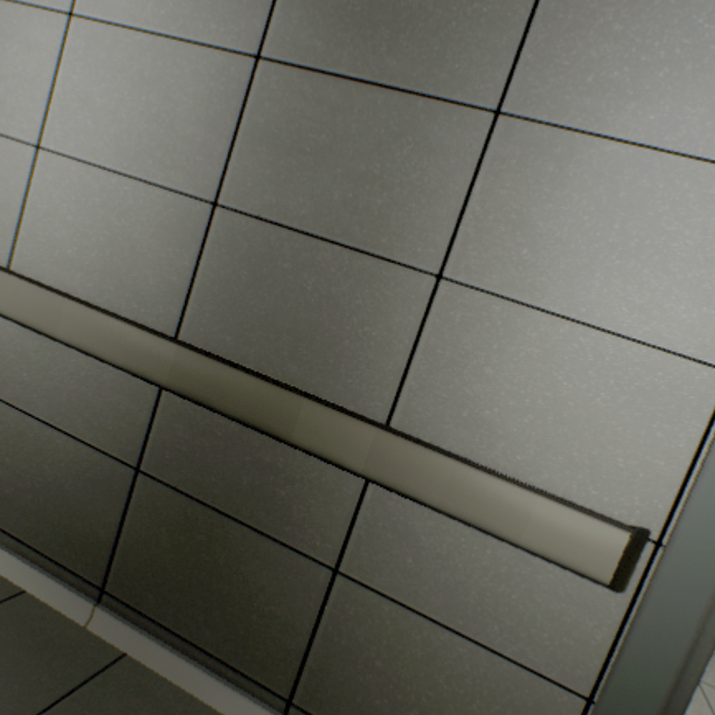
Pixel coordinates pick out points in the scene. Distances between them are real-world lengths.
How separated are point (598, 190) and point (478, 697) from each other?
1499 millimetres

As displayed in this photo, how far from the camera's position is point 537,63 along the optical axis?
4.89ft

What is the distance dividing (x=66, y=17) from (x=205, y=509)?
6.11 feet

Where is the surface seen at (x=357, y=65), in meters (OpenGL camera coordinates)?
(0.01, 0.89, -1.67)

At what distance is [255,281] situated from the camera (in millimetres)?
1779

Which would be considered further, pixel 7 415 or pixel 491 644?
pixel 7 415

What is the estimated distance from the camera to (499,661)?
4.90ft

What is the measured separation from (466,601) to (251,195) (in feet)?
4.76

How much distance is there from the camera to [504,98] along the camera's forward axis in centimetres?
152

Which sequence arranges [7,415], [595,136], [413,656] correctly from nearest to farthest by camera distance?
[595,136] → [413,656] → [7,415]

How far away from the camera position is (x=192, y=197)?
1862 millimetres

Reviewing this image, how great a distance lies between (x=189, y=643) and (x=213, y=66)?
6.50 feet

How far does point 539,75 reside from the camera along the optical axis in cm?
149

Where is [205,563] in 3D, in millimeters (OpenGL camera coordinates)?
(-524, -721, -1831)

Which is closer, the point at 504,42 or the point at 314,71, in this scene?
the point at 504,42

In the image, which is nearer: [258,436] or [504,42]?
[504,42]

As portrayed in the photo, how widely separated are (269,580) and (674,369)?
4.57 ft

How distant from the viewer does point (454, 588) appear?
60.7 inches

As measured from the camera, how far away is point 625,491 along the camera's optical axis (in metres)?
1.39

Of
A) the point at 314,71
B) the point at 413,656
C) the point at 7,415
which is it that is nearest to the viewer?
the point at 413,656

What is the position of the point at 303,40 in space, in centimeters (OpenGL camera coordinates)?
(-17, 100, -173)

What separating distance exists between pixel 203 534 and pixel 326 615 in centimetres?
51

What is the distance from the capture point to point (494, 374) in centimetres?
152
